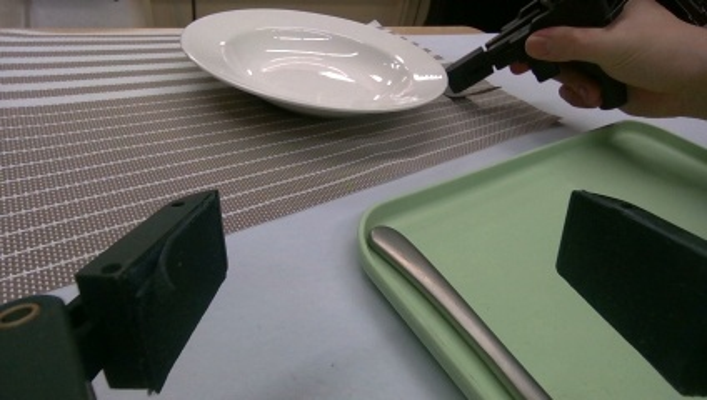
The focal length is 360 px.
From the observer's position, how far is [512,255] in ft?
0.64

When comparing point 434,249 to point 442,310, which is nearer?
point 442,310

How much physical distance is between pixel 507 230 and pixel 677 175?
21.8 centimetres

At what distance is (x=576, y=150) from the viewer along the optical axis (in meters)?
0.31

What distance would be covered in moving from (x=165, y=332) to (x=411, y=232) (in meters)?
0.15

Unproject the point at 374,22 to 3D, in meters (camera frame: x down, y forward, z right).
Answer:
(-0.261, 0.529, 0.031)

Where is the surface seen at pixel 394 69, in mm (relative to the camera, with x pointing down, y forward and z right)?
(-120, 331, 37)

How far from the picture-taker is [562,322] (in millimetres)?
168

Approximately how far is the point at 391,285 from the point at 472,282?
0.05m

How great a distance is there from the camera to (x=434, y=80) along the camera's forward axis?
293mm

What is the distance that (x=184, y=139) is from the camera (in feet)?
0.74

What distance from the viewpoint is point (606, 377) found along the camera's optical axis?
150mm

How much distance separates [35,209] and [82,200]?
18mm

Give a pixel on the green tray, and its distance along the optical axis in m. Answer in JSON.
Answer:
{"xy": [534, 225], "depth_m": 0.220}

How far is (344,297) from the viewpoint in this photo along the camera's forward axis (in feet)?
0.52

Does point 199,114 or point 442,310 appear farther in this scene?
point 199,114

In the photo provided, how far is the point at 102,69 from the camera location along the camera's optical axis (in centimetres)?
27.7

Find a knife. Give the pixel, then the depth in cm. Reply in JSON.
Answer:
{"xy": [451, 307], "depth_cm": 15.5}

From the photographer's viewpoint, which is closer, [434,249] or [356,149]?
[434,249]
